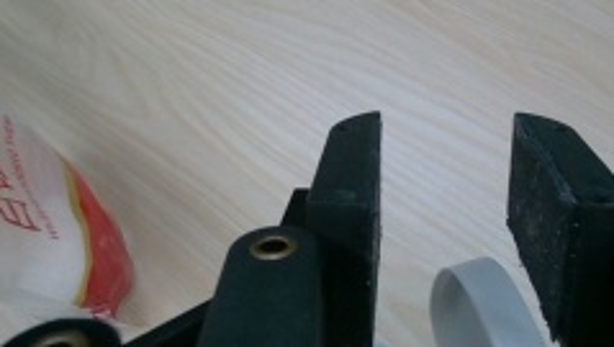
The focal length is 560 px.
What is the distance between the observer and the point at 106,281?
0.296 meters

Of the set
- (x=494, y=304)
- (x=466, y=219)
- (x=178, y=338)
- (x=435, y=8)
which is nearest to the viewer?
(x=178, y=338)

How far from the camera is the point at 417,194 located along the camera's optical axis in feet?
1.094

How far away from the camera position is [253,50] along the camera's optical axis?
400 mm

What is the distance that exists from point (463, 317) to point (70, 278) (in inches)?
7.20

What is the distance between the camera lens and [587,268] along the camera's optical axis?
0.240 feet

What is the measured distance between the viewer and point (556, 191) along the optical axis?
0.251 feet

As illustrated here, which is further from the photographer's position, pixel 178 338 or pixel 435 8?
pixel 435 8

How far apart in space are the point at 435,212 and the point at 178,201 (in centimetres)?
15.5

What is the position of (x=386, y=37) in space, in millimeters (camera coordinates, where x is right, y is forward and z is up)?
(56, 387, 97)

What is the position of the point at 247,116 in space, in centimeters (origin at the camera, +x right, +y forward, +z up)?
(-3.7, 37.7, 3.8)

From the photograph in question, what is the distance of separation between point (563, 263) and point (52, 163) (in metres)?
0.270

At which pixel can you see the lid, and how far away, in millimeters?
[484, 327], 128 millimeters

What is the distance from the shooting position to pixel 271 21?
0.409m

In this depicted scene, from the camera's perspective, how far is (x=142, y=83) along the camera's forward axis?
40.2cm

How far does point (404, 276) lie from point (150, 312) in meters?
0.141

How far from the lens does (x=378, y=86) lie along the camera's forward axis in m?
0.371

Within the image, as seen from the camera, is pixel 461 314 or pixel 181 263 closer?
pixel 461 314
